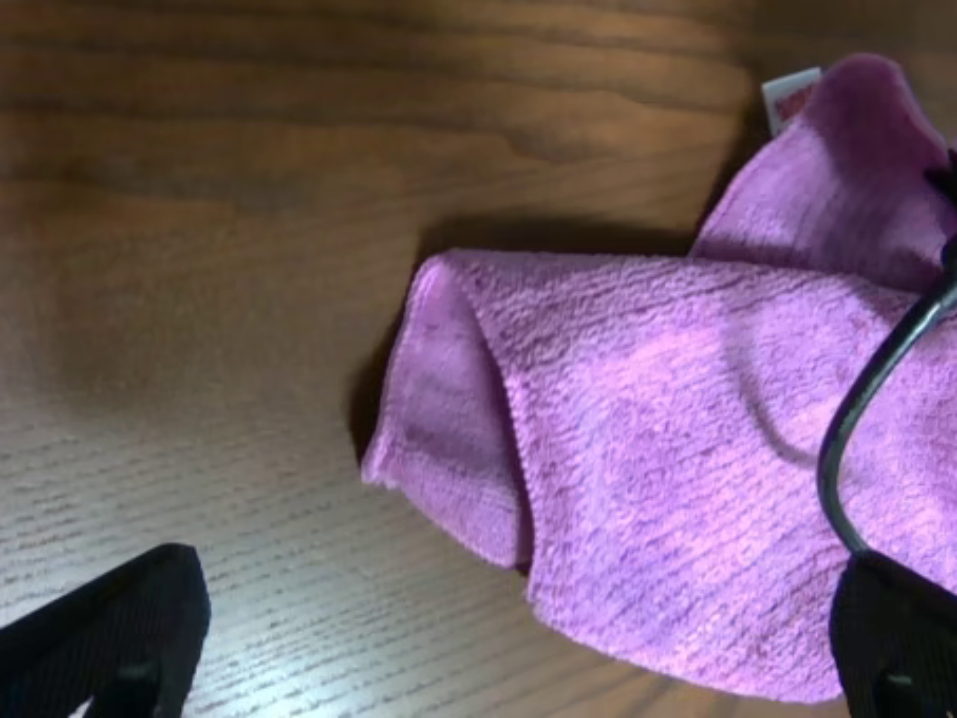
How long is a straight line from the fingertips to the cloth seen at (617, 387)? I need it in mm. approx 97 mm
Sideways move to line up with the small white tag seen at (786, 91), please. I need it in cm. 10.0 cm to the right, approximately.
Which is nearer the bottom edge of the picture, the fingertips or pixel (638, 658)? Pixel (638, 658) is nearer the bottom of the picture than the fingertips.
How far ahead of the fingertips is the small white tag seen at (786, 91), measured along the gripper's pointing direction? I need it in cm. About 19.1 cm.
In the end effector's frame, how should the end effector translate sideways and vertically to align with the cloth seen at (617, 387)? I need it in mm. Move 29 mm to the right and 21 mm down.
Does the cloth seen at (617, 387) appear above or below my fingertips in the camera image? The cloth seen at (617, 387) appears above the fingertips in the camera image.
